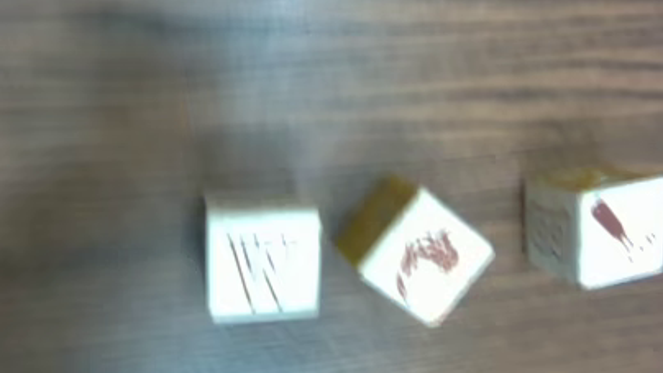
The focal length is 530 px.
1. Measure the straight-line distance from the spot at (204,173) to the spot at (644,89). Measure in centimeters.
approx 15.5 cm
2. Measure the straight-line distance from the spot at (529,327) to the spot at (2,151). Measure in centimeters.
approx 18.9 cm
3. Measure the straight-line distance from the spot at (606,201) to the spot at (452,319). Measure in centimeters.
approx 6.5 cm
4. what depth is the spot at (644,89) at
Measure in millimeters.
Roughly 198 mm.
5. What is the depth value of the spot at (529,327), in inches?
8.0 in, roughly.
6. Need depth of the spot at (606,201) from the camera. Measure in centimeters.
About 16.6 cm.
